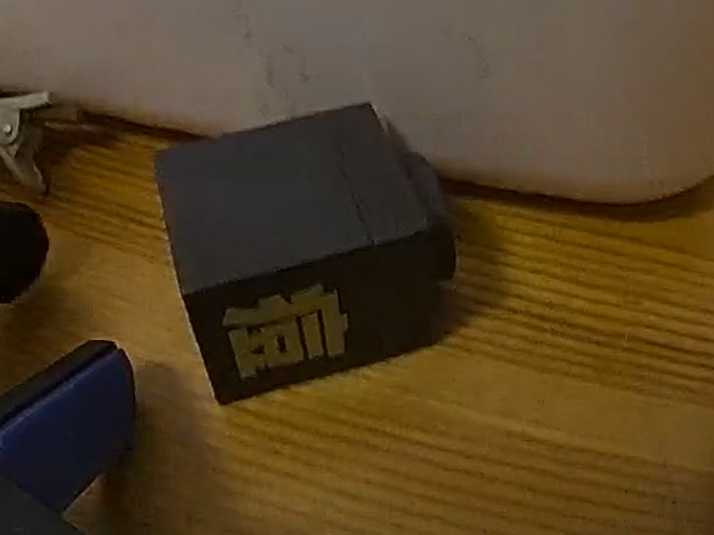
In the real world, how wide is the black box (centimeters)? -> 4.3 cm
